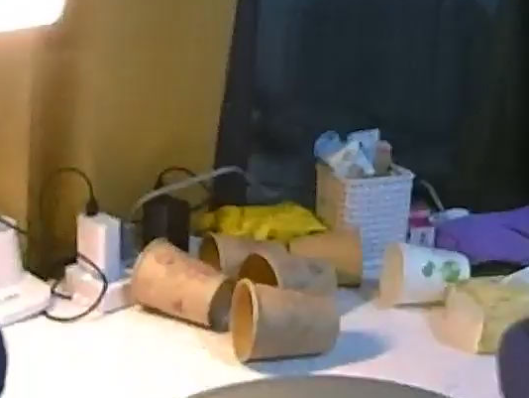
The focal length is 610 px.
The tan paper cup at (270, 321), length end to end (millimetres)?
94 millimeters
Identify the one closer to the camera: the white basket or the tan paper cup at (270, 321).
The tan paper cup
what's the real distance the white basket at (375, 204) to the tan paper cup at (270, 321)
(in millimetres)
281 millimeters
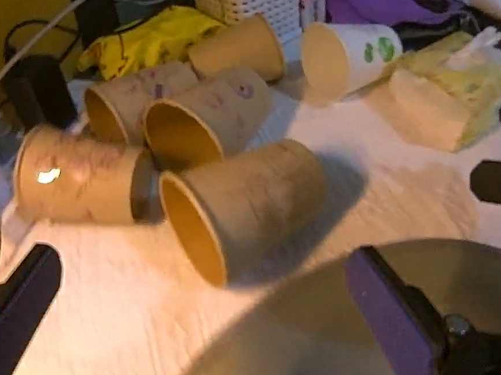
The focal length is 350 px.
Identify the one closer to the camera: the tan paper cup at (233, 209) or the yellow tissue pack at (157, 40).
The tan paper cup
what's the real distance the yellow tissue pack at (157, 40) to the tan paper cup at (233, 209)
(in millimetres)
211 millimeters
